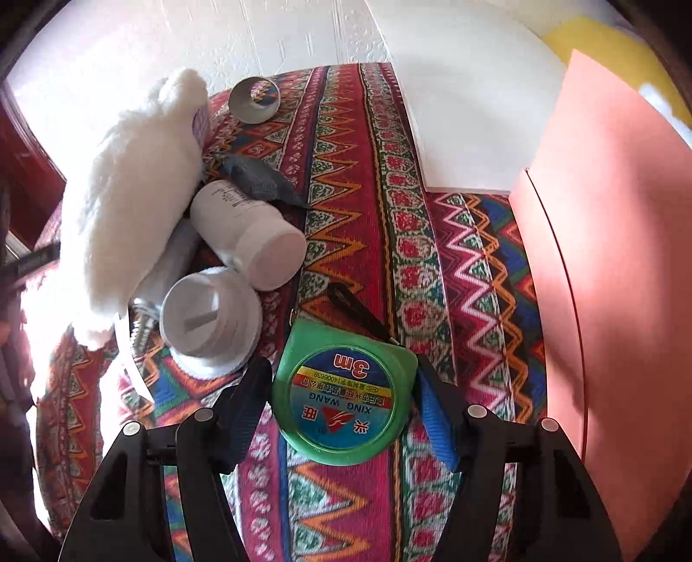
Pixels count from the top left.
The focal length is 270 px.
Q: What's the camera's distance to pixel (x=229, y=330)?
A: 11.8 centimetres
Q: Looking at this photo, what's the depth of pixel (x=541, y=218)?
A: 11.6 centimetres
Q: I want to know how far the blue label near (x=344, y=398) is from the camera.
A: 9.0 centimetres
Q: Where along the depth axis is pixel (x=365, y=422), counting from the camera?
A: 8.8 centimetres
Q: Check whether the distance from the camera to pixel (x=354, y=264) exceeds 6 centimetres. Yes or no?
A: yes
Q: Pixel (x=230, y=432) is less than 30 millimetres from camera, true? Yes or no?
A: no
